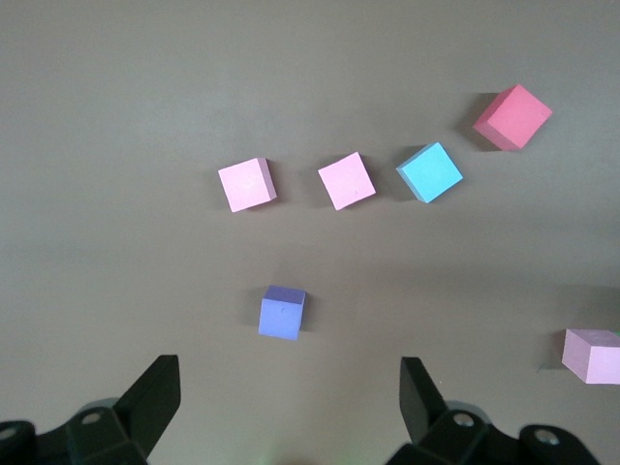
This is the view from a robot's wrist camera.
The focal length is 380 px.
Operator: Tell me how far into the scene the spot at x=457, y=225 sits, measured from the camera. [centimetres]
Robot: 57.9 centimetres.
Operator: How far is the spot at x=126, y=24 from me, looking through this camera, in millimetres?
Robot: 560 millimetres.
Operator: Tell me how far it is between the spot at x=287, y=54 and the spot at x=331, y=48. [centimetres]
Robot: 6.6 centimetres.
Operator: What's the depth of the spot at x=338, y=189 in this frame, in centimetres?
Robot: 52.5 centimetres.
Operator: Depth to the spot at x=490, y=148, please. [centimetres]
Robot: 55.4 centimetres.
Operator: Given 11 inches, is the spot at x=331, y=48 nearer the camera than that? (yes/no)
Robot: No.
